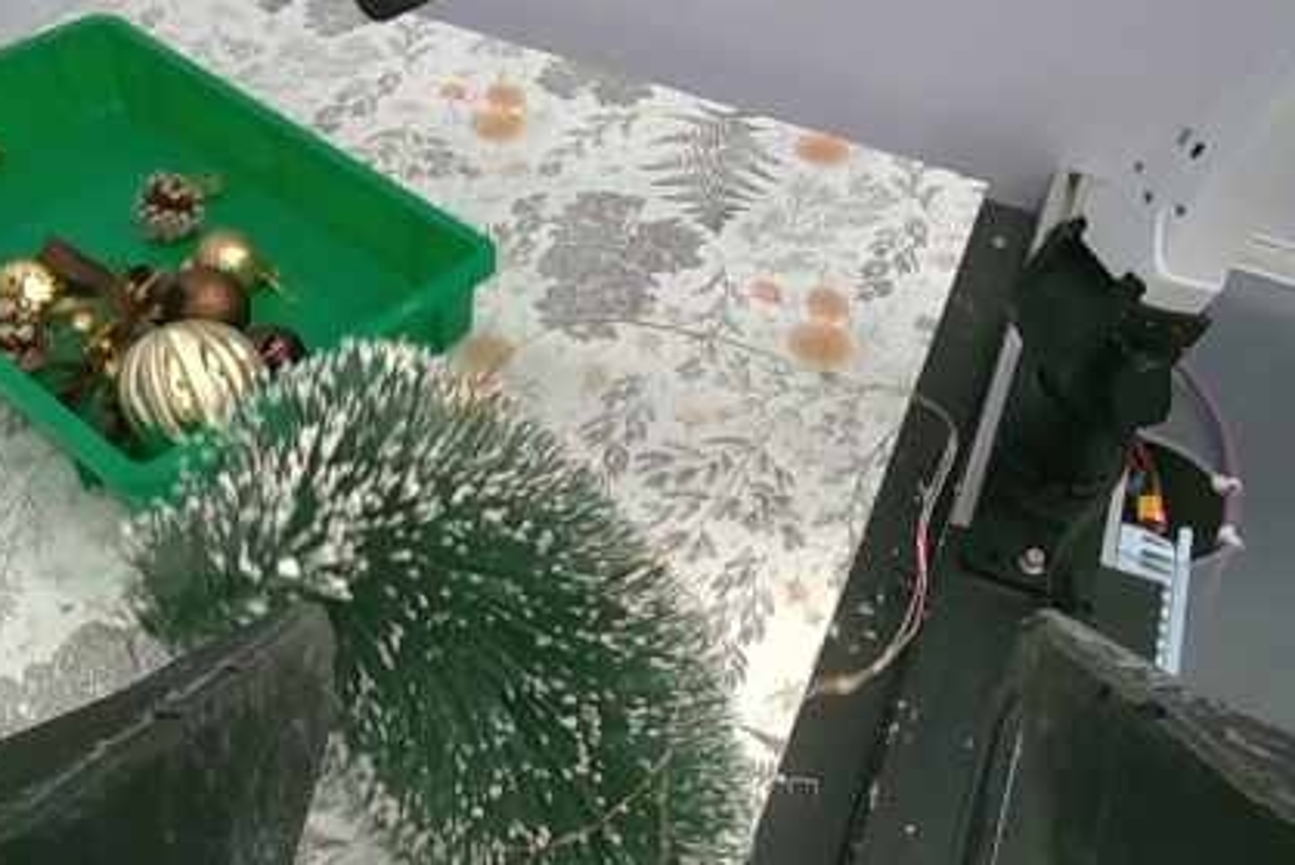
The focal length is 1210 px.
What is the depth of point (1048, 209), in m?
0.882
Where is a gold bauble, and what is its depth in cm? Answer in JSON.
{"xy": [190, 370], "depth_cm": 58.6}
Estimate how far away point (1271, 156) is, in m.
0.516
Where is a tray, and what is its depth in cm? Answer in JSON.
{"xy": [88, 106], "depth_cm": 82.4}
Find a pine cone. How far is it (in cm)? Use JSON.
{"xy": [168, 199], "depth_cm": 73.4}
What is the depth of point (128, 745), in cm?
9.6
